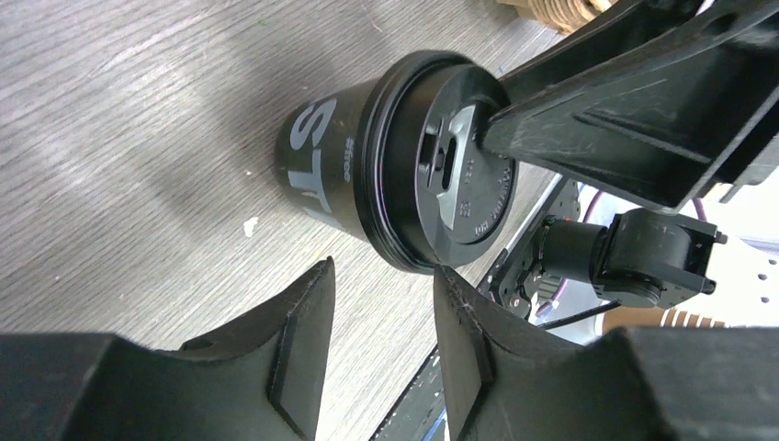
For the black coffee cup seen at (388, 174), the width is 9.6 centimetres.
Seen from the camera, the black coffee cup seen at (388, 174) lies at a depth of 13.5 centimetres.
